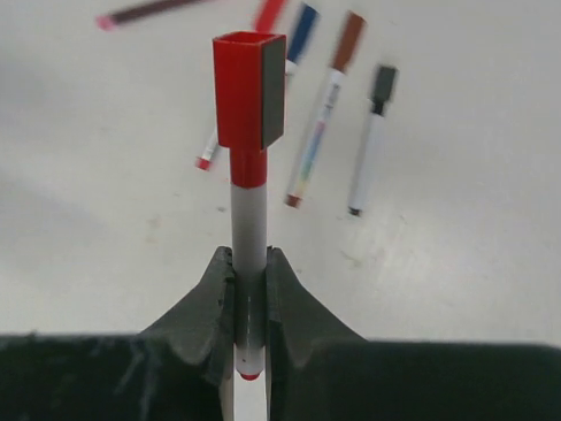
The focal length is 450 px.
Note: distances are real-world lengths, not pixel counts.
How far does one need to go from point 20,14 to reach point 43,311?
23.5 centimetres

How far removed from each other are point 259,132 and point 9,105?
32.6cm

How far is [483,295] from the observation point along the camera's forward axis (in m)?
0.320

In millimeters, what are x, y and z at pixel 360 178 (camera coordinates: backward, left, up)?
(-317, -56, 22)

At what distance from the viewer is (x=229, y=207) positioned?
331 mm

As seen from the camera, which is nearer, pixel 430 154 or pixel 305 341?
pixel 305 341

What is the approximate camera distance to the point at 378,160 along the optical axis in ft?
1.049

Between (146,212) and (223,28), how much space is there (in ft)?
0.487

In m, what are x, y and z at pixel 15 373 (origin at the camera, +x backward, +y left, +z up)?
(-0.032, 0.019, -0.012)

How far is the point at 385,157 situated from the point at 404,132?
0.069ft

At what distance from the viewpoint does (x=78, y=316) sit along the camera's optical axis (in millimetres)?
345

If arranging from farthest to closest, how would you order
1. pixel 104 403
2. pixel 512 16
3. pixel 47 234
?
pixel 47 234
pixel 512 16
pixel 104 403

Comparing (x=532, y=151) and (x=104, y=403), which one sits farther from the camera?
(x=532, y=151)

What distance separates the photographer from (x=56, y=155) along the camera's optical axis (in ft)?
1.113

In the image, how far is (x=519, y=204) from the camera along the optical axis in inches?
12.39

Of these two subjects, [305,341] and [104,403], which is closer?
[104,403]

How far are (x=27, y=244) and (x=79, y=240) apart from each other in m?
0.046

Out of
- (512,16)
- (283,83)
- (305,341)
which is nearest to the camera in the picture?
(305,341)

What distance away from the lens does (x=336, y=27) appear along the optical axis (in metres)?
0.317

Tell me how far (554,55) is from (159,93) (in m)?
0.278

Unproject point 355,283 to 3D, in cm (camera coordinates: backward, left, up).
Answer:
(-32.7, -5.4, -5.3)

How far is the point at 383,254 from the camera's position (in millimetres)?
324

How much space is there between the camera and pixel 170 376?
3.7 cm
